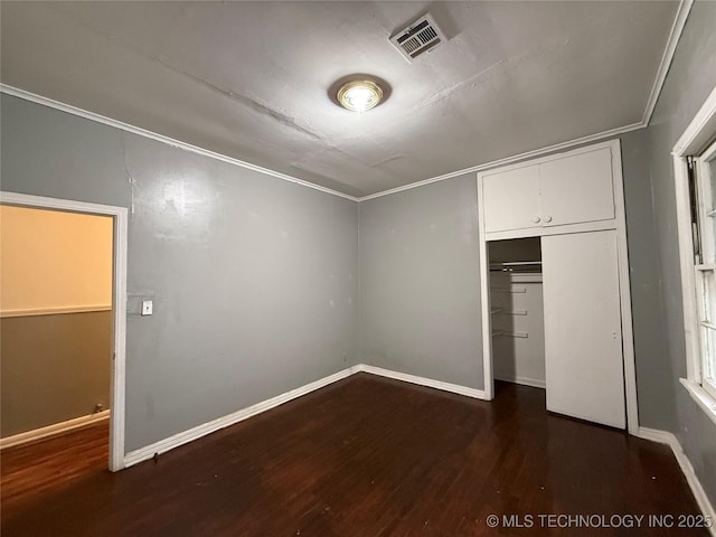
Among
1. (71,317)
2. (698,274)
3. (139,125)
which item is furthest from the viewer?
(71,317)

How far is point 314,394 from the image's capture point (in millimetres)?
3695

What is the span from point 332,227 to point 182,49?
2.74m

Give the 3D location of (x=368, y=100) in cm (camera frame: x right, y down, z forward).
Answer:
(8, -119, 208)

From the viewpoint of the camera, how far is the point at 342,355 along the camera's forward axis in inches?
169

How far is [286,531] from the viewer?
1659 mm

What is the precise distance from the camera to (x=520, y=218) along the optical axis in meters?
3.17

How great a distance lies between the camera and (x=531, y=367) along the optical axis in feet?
12.7

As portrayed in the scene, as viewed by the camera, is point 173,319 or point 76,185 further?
point 173,319

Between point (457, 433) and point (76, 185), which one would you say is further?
point (457, 433)

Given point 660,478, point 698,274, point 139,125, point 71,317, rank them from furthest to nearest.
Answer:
point 71,317
point 139,125
point 660,478
point 698,274

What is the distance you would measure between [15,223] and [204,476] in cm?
296

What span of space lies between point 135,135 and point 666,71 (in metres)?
3.82

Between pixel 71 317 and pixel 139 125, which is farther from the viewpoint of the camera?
pixel 71 317

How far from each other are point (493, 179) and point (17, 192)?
4068 millimetres

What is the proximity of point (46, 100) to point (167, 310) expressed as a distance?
1.70 metres

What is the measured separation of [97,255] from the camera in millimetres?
3318

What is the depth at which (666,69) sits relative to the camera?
1.81m

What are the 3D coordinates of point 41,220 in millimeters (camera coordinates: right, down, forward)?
(-3177, -478, 2953)

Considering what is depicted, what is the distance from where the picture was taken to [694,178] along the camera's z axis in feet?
5.51

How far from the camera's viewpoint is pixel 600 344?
107 inches

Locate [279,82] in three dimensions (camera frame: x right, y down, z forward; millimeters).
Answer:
(-521, -1230, 1940)

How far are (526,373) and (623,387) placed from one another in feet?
4.42
